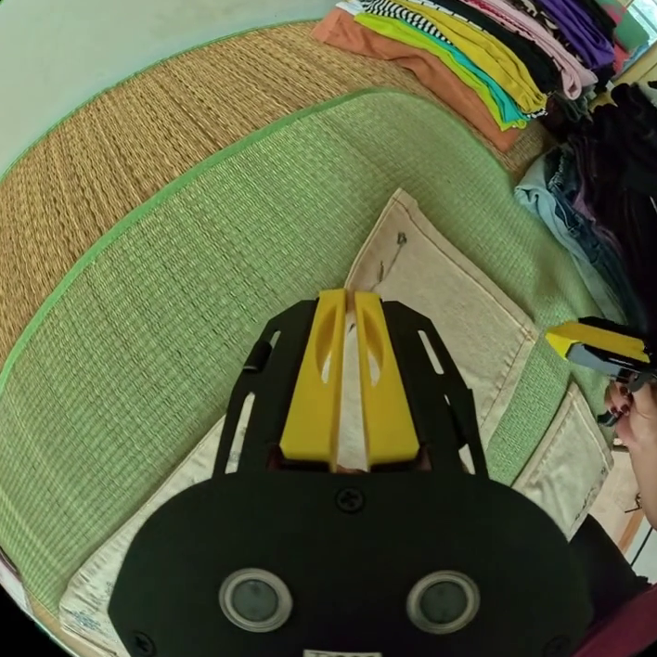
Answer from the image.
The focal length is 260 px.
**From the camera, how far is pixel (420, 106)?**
around 0.399 metres

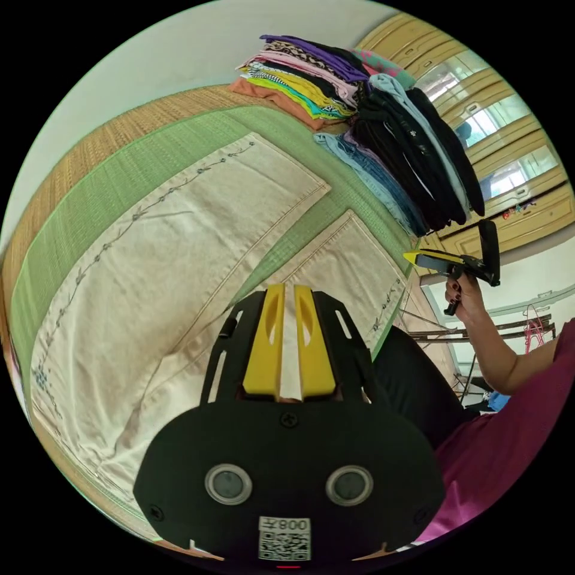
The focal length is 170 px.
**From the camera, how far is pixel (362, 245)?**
around 0.500 metres

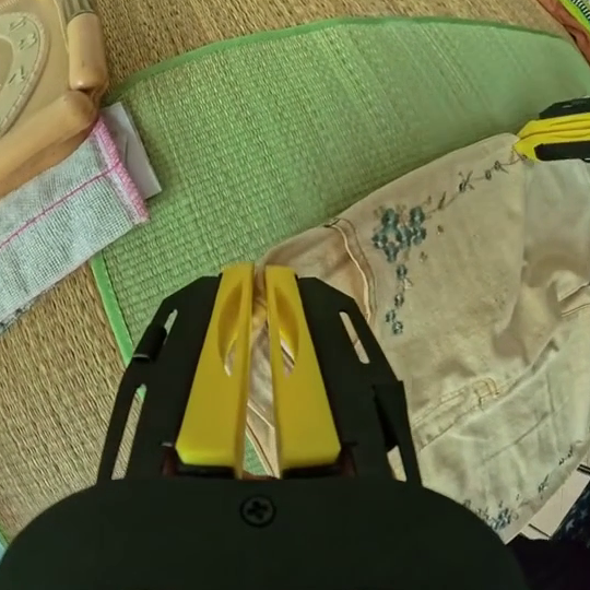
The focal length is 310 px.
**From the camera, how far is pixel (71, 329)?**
around 0.318 metres

